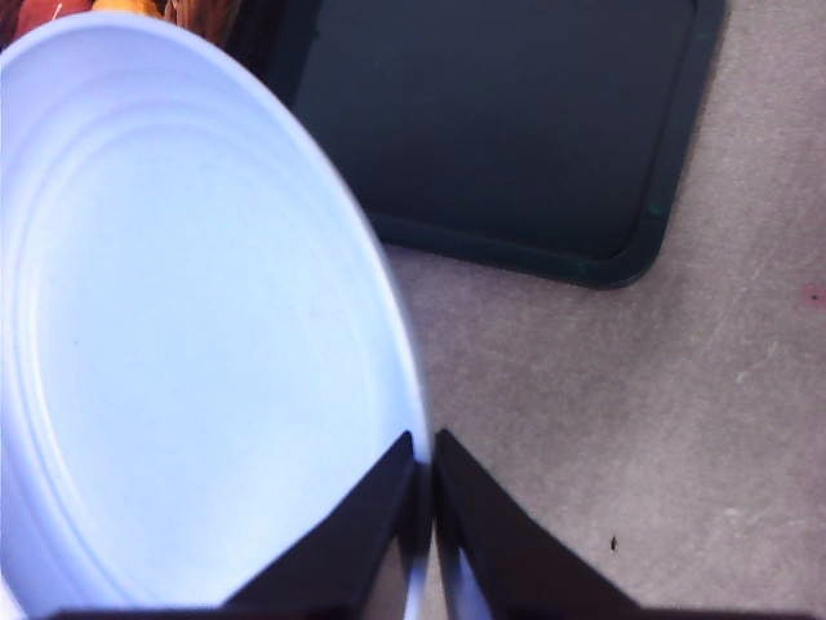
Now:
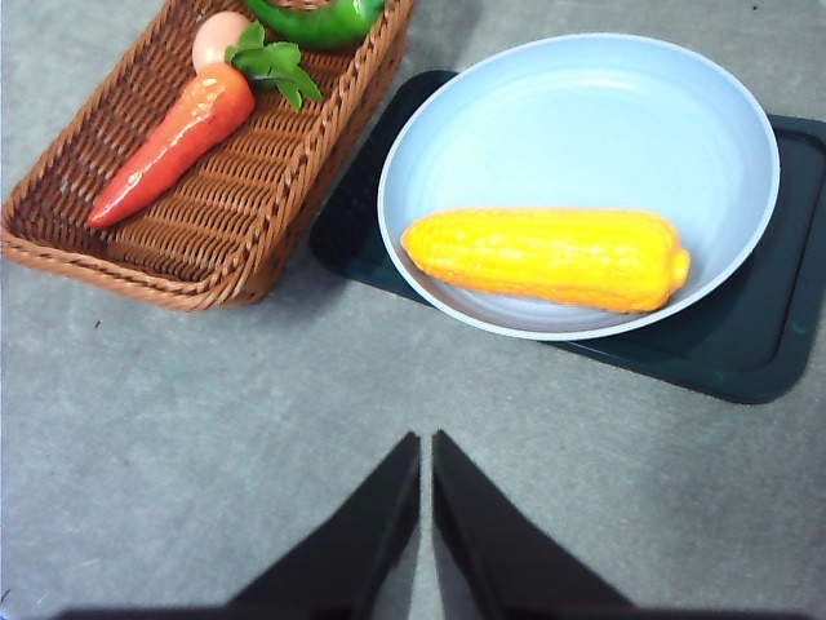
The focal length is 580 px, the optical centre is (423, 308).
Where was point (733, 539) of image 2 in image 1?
[593, 415]
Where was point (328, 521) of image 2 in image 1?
on the gripper
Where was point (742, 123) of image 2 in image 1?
out of view
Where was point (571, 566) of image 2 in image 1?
on the gripper
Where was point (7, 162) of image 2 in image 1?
out of view
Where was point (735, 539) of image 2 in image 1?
[594, 415]
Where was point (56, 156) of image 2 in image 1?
out of view
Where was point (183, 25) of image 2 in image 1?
out of view
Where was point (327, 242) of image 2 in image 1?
hidden
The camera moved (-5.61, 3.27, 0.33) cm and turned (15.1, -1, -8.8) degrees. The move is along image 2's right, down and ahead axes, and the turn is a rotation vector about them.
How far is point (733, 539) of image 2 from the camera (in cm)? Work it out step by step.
Same point in image 1: (593, 415)
Lens distortion: small
With the camera's turn undone = (593, 415) rotated by (-15.1, 1, 8.8) degrees = (588, 615)
Parallax in x = 588 - 733 = -145 px
Pixels from centre = 588 - 423 = 165 px
Depth = (focal length * move right - pixels from centre * move ahead) / parallax = (580 * (-5.61) - 165 * 0.33) / (-145) = (-3253.8 - 54.45) / (-145) = -3308.25 / (-145) = 22.8 cm
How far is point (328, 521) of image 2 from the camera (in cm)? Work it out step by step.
Same point in image 1: it moves with the camera, so can't triangulate
Estimated depth ≈ 8.4 cm
